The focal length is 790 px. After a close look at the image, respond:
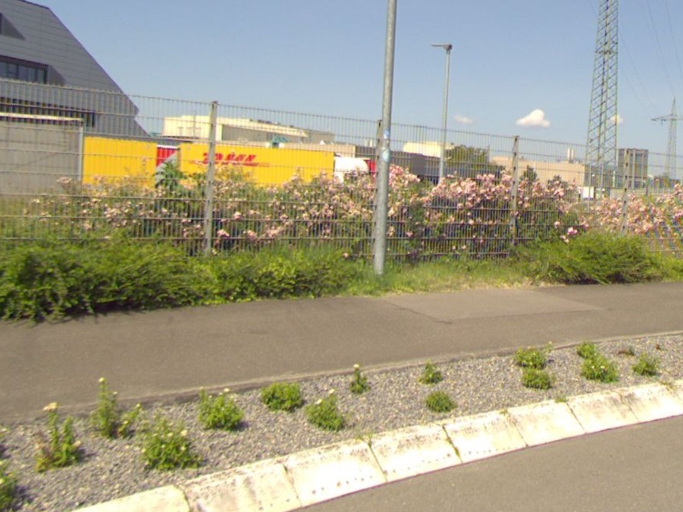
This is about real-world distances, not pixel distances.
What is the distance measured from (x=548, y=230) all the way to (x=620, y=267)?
124 centimetres

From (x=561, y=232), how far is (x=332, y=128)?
13.8 ft

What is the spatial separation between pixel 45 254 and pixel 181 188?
8.36 ft

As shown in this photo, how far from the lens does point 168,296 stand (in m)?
7.84

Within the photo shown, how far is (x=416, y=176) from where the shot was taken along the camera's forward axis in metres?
10.7

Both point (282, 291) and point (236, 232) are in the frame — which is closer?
point (282, 291)

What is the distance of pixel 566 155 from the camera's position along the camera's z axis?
11.5 m

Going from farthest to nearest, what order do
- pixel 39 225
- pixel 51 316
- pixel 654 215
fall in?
pixel 654 215 → pixel 39 225 → pixel 51 316

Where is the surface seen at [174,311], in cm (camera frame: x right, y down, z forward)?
(-148, 48, 744)

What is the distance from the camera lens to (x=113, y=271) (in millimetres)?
7427

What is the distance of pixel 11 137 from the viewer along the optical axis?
22777 millimetres

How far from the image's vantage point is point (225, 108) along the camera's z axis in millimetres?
8762

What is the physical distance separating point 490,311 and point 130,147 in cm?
3369

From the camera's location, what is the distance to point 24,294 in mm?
6972

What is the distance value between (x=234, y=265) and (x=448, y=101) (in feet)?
41.1

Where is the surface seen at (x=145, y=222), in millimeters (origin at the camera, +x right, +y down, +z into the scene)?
(-2076, -360, 8810)

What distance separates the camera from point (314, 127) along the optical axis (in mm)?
9269

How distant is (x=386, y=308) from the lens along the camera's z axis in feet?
26.4

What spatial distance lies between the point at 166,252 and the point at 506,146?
202 inches

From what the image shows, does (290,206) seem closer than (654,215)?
Yes

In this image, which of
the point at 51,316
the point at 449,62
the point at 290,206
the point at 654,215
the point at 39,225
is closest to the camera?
the point at 51,316

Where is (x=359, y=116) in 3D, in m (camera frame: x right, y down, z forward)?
(0.23, -1.63, 9.57)

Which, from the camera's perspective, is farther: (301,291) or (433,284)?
(433,284)
